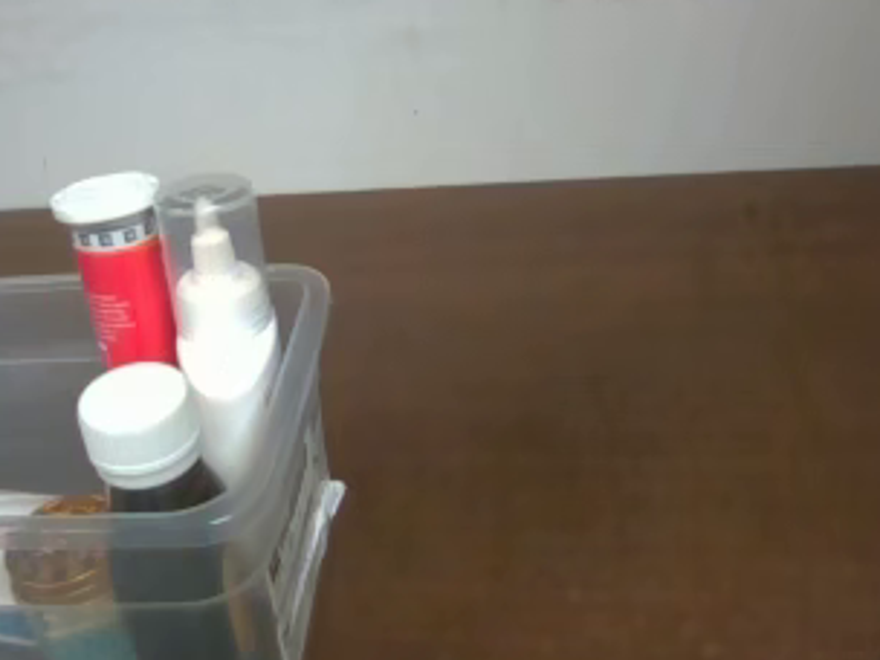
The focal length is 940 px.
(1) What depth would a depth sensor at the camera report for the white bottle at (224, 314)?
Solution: 29.1 cm
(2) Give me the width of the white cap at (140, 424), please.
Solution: 3.2 cm
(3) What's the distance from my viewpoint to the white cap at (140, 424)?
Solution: 26.8 cm
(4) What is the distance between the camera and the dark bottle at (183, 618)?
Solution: 26.2 cm
